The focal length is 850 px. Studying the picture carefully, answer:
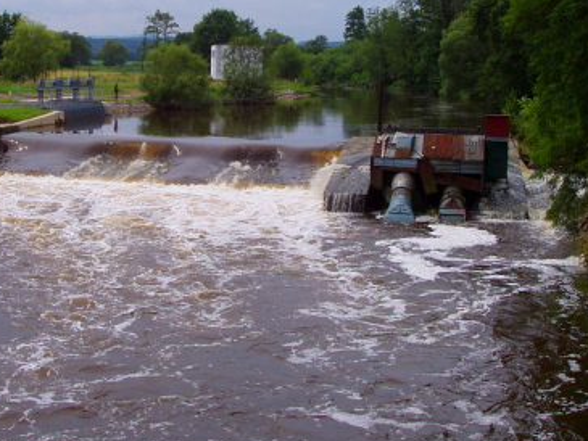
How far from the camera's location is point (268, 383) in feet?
36.0

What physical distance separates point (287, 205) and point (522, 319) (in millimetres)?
9511

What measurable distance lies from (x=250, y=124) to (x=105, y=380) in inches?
1510

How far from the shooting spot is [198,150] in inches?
1061

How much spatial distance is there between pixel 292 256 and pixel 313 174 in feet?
25.6

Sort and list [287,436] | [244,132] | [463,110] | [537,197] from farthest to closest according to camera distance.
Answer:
[463,110] → [244,132] → [537,197] → [287,436]

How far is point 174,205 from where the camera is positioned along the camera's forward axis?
869 inches

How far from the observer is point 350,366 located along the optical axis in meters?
11.6

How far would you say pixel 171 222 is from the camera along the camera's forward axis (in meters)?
20.1

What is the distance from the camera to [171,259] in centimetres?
1694

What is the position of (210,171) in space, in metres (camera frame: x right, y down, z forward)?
(-2.54, -1.49, 25.58)

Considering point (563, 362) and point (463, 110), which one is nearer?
point (563, 362)

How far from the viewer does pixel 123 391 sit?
1060cm

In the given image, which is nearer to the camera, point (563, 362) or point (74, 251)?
point (563, 362)

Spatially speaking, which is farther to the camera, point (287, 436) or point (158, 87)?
point (158, 87)

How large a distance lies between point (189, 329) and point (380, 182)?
9951mm

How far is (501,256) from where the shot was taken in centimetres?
1759

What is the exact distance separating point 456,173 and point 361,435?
12.8 meters

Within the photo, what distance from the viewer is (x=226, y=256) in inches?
680

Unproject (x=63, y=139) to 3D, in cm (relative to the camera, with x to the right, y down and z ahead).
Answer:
(-787, -278, 2855)

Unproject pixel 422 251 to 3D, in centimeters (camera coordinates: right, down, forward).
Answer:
(268, 65, 1804)

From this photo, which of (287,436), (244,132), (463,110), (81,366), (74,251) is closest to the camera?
(287,436)

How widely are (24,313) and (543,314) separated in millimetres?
8323
